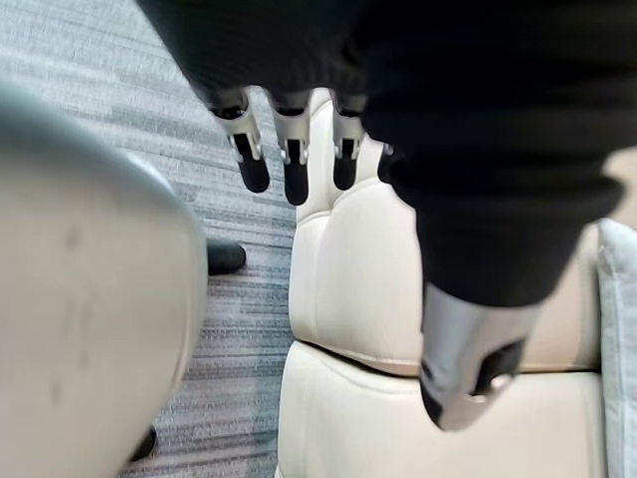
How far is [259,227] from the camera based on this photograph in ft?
2.147

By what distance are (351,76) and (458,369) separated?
66mm

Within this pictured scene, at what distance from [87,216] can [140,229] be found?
0.033 m

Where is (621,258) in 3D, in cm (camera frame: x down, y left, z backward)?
(2.3, -35.2, -33.7)

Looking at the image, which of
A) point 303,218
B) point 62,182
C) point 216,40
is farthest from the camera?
point 303,218

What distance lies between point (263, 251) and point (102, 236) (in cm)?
46.8

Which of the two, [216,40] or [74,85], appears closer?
[216,40]

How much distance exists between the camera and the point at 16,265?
138 millimetres

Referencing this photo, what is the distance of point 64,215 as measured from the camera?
0.160m

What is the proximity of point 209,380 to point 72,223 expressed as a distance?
493 mm

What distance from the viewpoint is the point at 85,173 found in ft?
0.573

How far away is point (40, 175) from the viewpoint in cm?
15.2

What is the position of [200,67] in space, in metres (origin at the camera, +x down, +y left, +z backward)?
(-0.039, 0.027, -0.071)

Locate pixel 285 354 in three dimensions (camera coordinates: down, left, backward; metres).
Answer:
(0.242, 0.069, -0.624)

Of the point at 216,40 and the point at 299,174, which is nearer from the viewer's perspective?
the point at 216,40

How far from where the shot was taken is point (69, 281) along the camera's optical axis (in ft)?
0.524

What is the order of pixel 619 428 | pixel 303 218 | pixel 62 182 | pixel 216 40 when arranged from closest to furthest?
pixel 216 40 < pixel 62 182 < pixel 619 428 < pixel 303 218

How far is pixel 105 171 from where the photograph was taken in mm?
190

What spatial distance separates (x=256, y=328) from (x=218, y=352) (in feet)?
0.269

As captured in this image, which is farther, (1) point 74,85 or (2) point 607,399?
(1) point 74,85

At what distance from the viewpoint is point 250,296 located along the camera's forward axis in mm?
619

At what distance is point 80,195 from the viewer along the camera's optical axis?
0.555 feet

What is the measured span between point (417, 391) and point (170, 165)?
592 millimetres
